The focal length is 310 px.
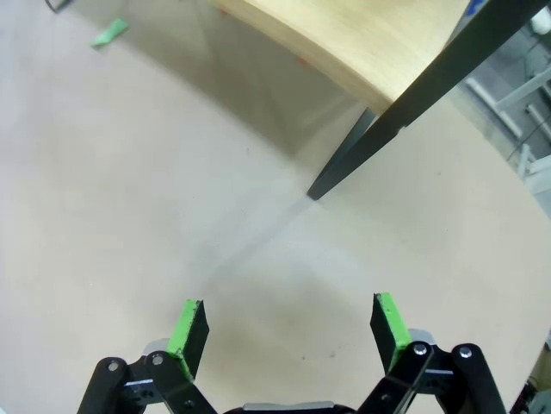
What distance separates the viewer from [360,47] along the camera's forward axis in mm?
111

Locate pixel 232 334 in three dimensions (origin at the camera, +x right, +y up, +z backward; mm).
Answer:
(-36, -100, -245)

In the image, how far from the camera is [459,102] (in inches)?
51.74

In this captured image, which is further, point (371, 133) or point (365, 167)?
point (365, 167)

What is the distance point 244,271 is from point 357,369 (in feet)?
0.455

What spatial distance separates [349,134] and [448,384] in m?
0.239

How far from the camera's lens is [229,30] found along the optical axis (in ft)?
0.940

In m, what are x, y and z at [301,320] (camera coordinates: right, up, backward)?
(0.022, -0.091, -0.254)

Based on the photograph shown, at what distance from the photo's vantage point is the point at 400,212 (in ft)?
0.918

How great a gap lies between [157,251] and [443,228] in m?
0.274

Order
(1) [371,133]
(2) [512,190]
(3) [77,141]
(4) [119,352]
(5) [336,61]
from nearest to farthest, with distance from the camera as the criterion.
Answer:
(5) [336,61]
(1) [371,133]
(4) [119,352]
(3) [77,141]
(2) [512,190]

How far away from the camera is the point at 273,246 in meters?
0.260

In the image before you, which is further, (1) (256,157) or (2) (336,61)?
(1) (256,157)

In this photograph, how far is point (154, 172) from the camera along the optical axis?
25.6 centimetres

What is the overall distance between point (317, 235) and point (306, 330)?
8.4 centimetres

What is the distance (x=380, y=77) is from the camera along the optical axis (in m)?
0.110

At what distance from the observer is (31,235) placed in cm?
23.1

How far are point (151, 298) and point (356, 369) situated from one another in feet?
0.632

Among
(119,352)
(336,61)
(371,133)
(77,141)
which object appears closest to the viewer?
(336,61)

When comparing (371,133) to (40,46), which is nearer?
(371,133)

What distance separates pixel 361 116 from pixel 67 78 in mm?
314

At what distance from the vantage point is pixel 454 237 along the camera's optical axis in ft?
0.933

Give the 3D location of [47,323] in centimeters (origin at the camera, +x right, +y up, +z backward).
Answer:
(-21.5, -10.3, -22.1)
